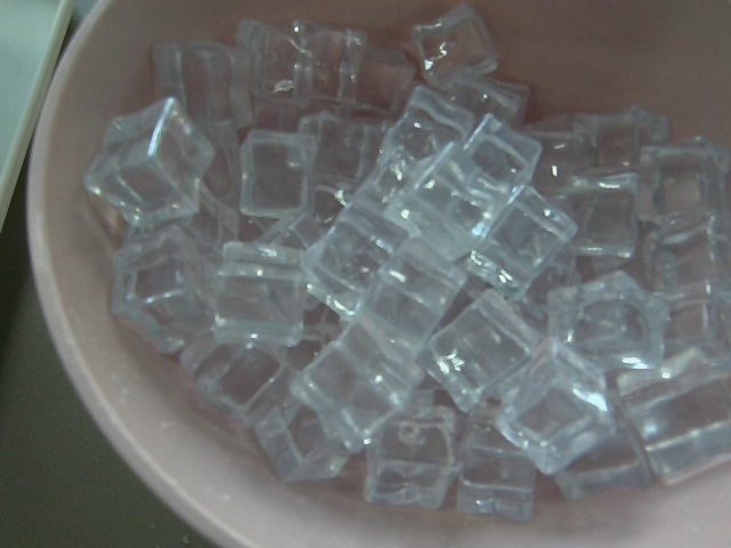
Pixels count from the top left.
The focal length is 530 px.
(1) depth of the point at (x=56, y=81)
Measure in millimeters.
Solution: I'd estimate 133 mm.
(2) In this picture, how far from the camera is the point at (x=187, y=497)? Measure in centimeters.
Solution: 10.4 cm or so.
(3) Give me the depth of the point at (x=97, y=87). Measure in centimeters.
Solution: Somewhere near 14.6 cm.
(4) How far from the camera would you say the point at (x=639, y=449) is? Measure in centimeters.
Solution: Its depth is about 15.5 cm.
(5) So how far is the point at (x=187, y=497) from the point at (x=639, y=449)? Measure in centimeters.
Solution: Looks like 12.5 cm.
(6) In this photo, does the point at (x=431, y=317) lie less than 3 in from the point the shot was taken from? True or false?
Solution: false
